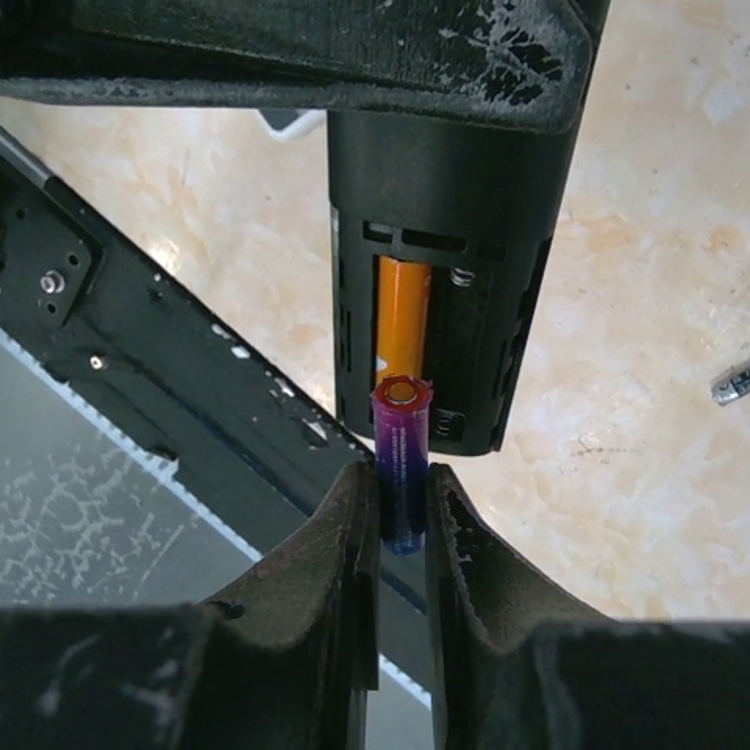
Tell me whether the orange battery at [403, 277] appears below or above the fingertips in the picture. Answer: above
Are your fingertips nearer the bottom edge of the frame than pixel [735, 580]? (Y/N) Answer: N
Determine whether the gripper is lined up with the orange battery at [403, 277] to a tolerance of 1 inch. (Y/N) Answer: N
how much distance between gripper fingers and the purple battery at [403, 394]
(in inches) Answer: 1.1 inches
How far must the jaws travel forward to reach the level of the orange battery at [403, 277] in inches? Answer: 0.5 inches
